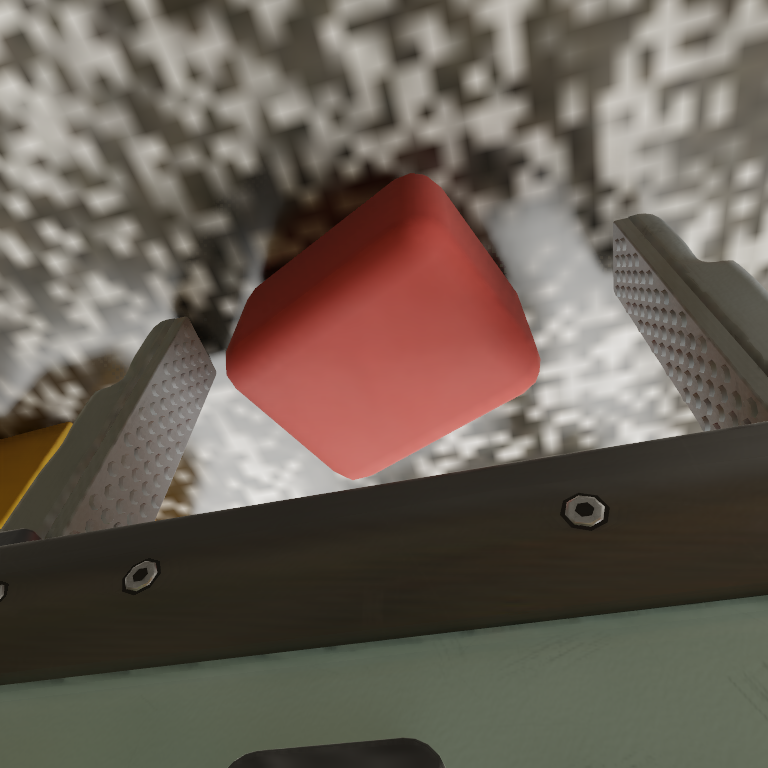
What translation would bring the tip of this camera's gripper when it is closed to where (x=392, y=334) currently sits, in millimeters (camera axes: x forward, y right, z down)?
(-36, -1, 11)

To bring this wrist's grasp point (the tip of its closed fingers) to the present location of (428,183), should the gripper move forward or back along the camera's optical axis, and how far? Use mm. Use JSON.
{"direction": "back", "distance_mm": 27}

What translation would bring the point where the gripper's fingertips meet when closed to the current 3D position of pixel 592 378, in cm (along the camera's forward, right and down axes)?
(2.0, 6.0, 2.0)

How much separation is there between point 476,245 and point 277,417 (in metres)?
0.060

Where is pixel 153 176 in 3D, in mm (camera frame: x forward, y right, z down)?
(136, -55, -50)

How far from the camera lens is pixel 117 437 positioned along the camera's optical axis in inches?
4.54

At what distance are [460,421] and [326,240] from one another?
0.170 ft

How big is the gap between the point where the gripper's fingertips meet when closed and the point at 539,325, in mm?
42

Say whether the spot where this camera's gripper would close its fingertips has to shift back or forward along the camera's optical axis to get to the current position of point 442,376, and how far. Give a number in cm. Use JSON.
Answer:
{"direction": "back", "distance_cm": 3.0}

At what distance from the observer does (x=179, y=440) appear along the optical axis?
0.453 ft

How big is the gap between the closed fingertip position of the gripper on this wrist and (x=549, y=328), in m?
0.045

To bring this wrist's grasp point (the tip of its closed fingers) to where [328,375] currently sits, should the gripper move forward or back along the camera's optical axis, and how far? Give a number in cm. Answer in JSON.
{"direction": "back", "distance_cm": 2.9}

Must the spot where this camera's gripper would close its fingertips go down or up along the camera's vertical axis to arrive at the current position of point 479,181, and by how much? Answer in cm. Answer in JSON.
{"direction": "up", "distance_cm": 2.7}

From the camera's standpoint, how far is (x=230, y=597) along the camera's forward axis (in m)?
0.061

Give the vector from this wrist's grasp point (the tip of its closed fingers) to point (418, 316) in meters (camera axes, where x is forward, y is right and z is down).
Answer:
(-0.038, 0.004, 0.008)

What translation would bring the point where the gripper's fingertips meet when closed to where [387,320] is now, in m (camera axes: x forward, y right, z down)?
(-0.038, -0.002, 0.009)

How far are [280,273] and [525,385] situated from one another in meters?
0.064

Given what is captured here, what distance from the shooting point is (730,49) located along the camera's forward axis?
119 millimetres

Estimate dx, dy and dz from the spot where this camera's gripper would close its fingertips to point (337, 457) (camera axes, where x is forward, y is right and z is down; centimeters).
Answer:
(-1.4, -1.4, 3.9)

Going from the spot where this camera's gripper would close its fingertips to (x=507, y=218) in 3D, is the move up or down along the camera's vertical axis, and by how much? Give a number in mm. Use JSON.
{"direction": "up", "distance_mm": 20}
